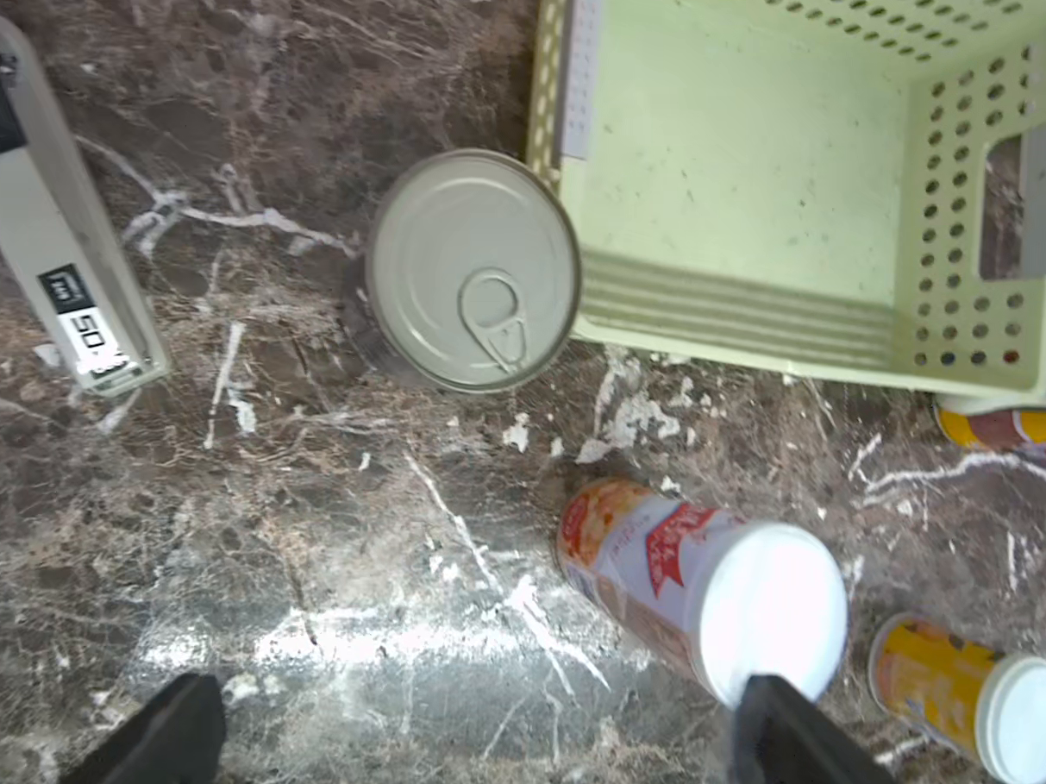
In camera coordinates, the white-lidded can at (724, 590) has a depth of 0.20 m.
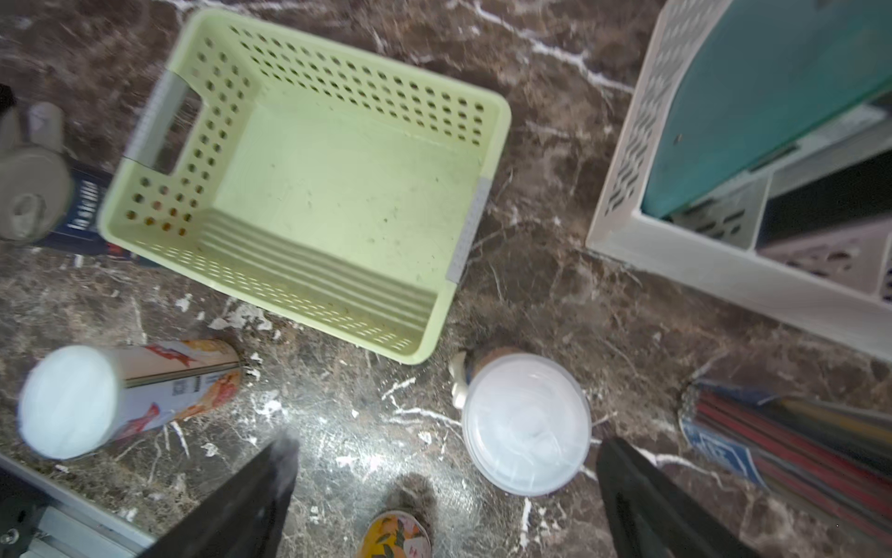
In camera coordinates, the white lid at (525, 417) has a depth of 0.16 m.
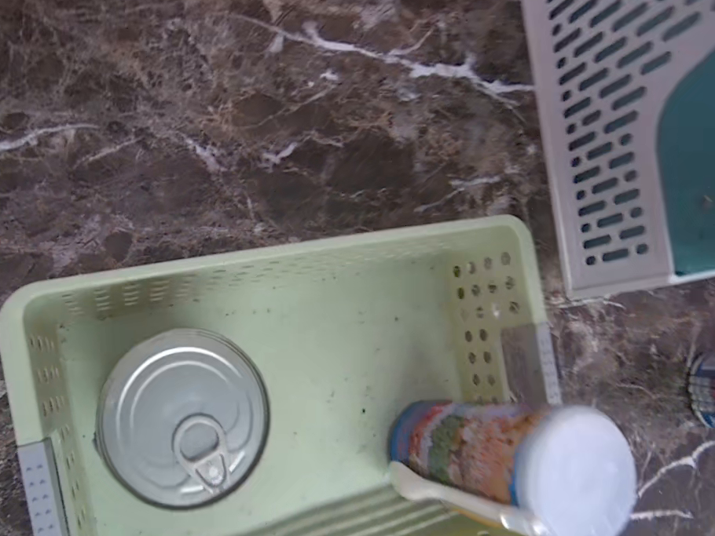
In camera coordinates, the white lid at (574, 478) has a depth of 0.25 m.
